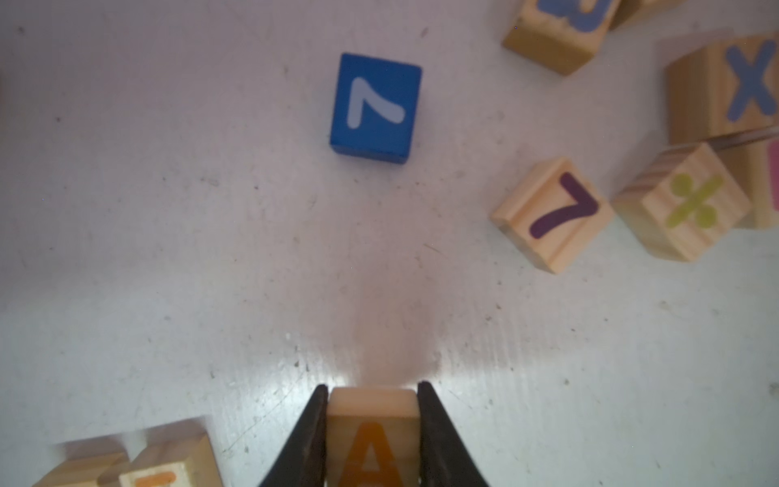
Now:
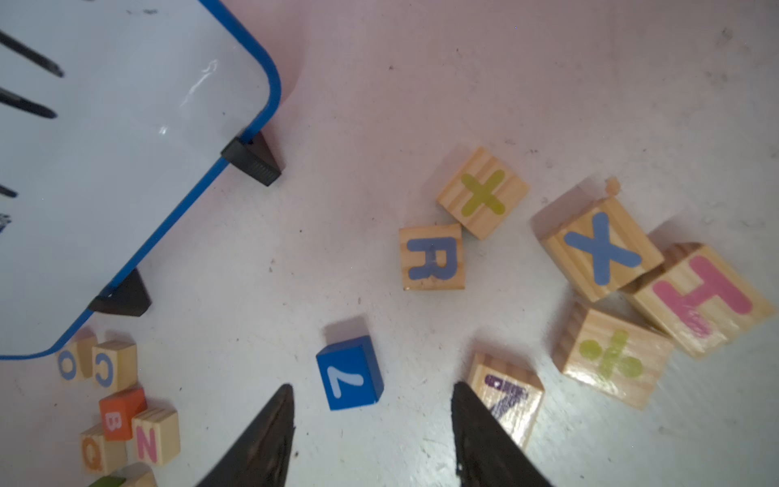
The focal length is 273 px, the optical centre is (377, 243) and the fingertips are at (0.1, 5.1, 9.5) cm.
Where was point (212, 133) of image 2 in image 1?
out of view
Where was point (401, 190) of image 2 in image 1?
out of view
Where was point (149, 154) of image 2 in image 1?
out of view
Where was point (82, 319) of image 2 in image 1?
out of view
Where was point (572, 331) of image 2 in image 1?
[661, 169]
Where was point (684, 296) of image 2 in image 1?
out of view
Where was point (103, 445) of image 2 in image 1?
out of view
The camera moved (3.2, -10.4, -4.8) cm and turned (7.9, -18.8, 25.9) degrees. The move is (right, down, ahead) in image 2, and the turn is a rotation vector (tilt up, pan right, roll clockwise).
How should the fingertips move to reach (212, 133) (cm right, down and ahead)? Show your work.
Same point in image 1: out of view, so can't triangulate
Depth by eye: about 14.7 cm
Right of the camera: about -8.9 cm
Down from the camera: about -5.5 cm
Offset = (right, down, depth) - fingertips = (-8.9, -5.5, 14.7) - (0.1, 5.1, 9.5) = (-9.0, -10.6, 5.2) cm
Would closing now pinch that exact spot? no
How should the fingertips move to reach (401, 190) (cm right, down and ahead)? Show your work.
Same point in image 1: out of view, so can't triangulate
Depth by eye: about 15.2 cm
Right of the camera: about 1.3 cm
Down from the camera: about -2.7 cm
Offset = (right, down, depth) - fingertips = (1.3, -2.7, 15.2) - (0.1, 5.1, 9.5) = (1.2, -7.8, 5.7) cm
Would closing now pinch that exact spot? no
